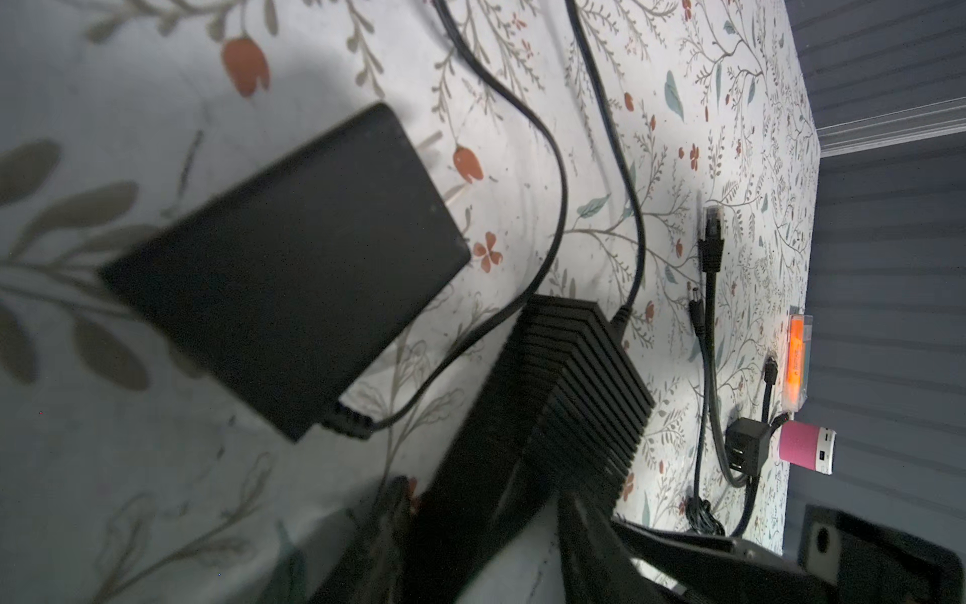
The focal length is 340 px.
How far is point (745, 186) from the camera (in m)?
0.316
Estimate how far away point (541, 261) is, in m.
0.132
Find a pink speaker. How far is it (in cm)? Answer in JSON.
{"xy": [806, 443], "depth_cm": 50.6}
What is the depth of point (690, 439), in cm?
25.8
